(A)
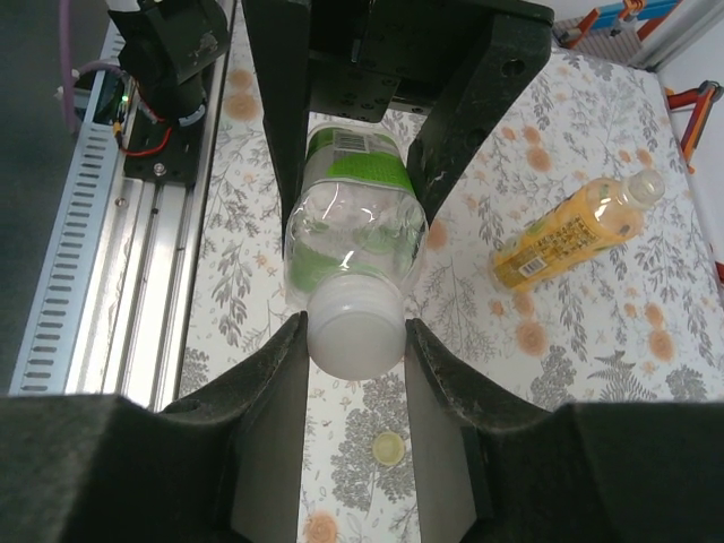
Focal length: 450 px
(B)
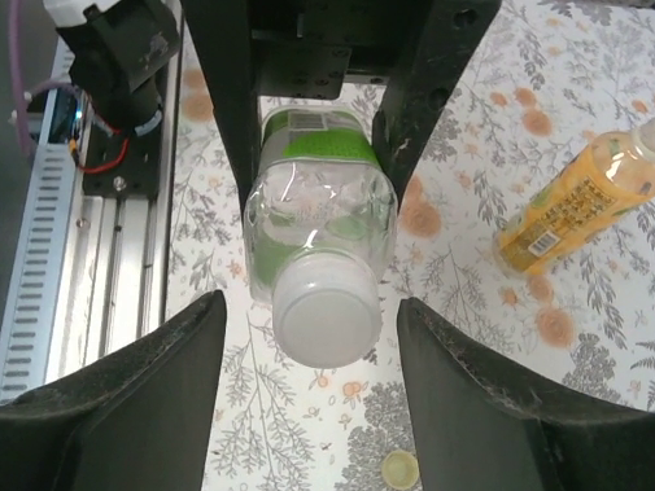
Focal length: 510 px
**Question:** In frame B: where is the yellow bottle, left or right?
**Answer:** right

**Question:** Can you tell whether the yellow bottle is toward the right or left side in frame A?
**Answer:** right

